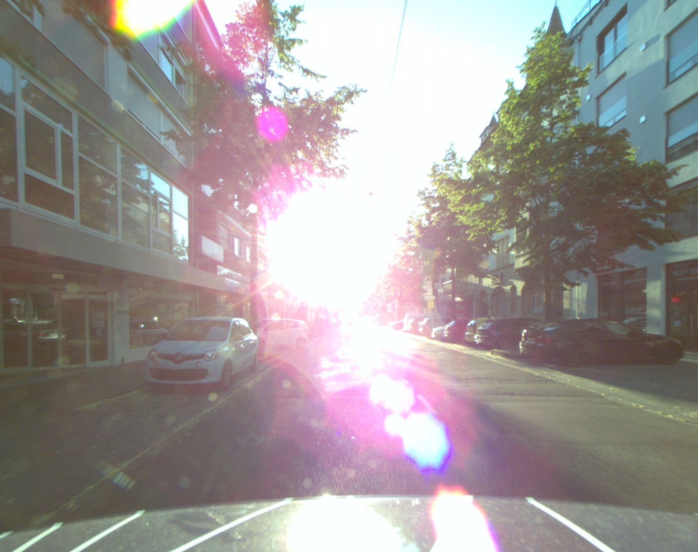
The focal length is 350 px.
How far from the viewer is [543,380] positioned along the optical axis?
8854 mm

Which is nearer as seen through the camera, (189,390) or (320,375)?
(189,390)

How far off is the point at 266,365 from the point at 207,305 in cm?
810

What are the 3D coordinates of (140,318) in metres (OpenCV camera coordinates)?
(-9.02, 1.90, 15.08)

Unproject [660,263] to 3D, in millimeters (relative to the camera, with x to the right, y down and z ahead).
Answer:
(12354, -425, 13974)

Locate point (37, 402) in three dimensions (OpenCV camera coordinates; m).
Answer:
(-5.76, 2.35, 6.26)

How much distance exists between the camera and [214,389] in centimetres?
681

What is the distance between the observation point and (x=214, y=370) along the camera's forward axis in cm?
690

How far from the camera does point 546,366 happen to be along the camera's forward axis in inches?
429

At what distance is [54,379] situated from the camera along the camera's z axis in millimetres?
8445

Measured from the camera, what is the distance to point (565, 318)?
64.7 feet

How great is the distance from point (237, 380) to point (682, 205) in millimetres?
13922

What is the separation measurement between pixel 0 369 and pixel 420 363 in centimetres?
1171

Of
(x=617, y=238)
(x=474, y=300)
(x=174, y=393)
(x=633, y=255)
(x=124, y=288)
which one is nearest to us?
(x=174, y=393)

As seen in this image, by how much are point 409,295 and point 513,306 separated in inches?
763

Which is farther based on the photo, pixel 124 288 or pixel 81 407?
pixel 124 288

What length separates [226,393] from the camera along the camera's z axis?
726 cm

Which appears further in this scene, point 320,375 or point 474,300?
point 474,300

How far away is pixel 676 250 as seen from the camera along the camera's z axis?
1335 cm

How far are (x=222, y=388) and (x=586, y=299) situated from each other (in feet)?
61.4

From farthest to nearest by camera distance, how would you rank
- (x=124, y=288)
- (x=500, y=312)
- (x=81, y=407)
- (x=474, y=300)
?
(x=474, y=300), (x=500, y=312), (x=124, y=288), (x=81, y=407)

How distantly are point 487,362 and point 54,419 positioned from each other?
467 inches

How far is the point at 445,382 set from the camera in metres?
8.39
